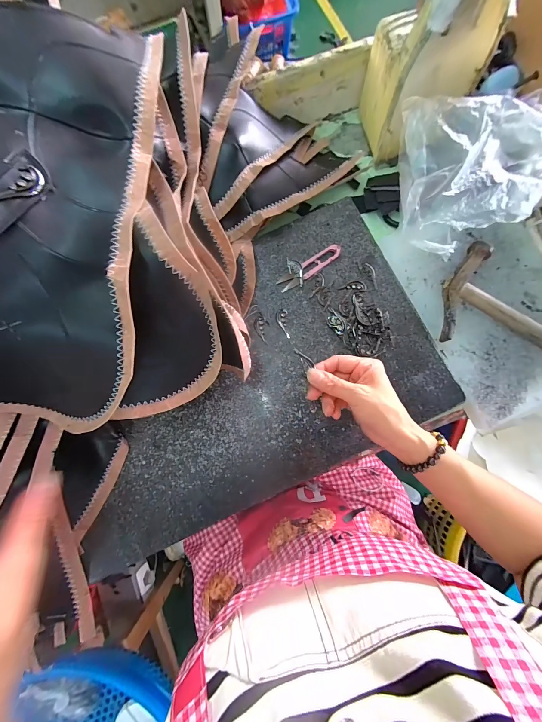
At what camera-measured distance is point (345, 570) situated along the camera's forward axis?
0.693ft

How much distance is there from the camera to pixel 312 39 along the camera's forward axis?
1389 mm

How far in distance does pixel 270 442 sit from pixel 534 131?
1.578 ft

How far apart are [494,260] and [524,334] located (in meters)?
0.112

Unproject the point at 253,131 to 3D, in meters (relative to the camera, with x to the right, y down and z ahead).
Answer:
(-0.025, -0.315, 0.383)

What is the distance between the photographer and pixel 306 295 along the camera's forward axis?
0.398m

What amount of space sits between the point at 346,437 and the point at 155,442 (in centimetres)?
25.3

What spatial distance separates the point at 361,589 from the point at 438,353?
29.7cm

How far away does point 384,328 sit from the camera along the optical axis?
37.9 cm

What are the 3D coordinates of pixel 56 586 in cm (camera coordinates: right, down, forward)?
(-25.0, 26.4, 32.5)

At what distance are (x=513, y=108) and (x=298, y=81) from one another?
27.9 centimetres

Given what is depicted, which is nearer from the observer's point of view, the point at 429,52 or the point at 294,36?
the point at 429,52

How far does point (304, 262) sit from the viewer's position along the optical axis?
15.85 inches

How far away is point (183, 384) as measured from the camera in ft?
0.944

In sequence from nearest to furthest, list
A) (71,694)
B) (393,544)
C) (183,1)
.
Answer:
(393,544) → (71,694) → (183,1)

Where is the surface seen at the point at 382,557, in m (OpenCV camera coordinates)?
(0.088, 0.156, 0.220)

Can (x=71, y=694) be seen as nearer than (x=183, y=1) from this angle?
Yes

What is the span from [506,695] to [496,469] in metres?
0.645

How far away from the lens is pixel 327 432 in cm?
36.7

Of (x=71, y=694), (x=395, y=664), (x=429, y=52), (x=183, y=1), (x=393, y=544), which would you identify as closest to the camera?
(x=395, y=664)

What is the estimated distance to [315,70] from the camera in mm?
397

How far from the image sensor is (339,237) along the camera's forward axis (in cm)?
41.1

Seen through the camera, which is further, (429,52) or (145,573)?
(145,573)
